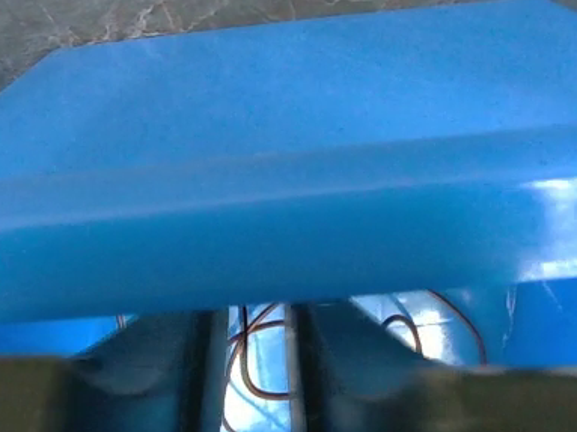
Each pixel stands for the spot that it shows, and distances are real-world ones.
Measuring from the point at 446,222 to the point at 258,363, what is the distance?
6.55 inches

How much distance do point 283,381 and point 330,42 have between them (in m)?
0.14

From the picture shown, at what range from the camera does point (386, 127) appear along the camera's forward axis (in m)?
0.07

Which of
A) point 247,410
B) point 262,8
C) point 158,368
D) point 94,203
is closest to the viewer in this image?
point 94,203

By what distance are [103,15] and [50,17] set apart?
0.046 ft

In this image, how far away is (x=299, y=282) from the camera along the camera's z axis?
57 mm

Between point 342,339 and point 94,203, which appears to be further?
point 342,339

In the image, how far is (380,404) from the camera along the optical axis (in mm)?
43

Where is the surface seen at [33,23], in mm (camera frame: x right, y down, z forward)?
(-67, -50, 149)

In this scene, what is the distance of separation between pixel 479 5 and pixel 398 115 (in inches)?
3.36

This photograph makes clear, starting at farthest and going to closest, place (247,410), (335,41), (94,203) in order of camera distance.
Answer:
(247,410), (335,41), (94,203)

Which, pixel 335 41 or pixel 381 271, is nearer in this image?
pixel 381 271

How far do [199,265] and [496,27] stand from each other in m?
0.09

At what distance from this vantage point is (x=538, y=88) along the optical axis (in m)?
0.08

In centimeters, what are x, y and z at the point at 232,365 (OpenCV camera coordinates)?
(-2.0, 5.2, 21.0)

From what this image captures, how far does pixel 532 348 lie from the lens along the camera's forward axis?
0.19 m

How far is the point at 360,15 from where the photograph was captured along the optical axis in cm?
14.7

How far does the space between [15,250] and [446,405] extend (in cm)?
4.0

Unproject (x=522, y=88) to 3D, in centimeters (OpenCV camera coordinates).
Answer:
(3.2, -1.7, 8.1)

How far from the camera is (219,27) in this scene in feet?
0.50

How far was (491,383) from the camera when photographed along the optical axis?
0.03m

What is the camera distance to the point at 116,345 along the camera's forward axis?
8.4 cm
